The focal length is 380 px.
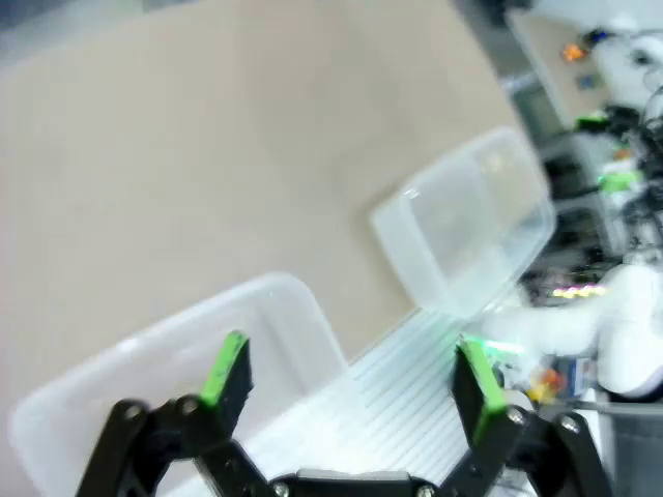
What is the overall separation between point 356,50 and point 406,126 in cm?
16.2

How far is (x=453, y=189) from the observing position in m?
0.63

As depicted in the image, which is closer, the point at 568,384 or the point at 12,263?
the point at 12,263

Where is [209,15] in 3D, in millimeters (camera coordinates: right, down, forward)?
(-186, -366, 472)

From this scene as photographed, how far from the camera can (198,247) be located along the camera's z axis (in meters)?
0.42

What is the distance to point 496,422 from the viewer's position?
90 mm

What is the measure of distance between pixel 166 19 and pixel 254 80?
0.569ft

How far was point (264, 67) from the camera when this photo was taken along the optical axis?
1.637 ft

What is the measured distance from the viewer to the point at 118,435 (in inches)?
3.19

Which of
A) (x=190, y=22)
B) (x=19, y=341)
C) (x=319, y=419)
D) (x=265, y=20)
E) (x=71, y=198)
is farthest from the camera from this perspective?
(x=319, y=419)

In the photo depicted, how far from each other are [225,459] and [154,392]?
1.158ft

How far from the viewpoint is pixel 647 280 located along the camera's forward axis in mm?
558

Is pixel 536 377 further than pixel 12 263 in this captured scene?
Yes

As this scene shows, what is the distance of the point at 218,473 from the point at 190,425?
2.0 centimetres

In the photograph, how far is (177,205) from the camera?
1.365 feet

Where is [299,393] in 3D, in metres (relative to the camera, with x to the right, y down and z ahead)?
(-0.040, 0.176, 0.449)

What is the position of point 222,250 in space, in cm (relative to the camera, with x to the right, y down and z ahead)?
(-13.0, -0.5, 43.3)

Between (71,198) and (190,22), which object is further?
(190,22)

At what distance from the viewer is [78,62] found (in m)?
0.37

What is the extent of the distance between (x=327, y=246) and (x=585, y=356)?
1.961 feet

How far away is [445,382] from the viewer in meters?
0.74

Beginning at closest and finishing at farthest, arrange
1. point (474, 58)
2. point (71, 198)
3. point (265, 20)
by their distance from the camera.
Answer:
point (71, 198) < point (265, 20) < point (474, 58)

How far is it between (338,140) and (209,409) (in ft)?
1.60
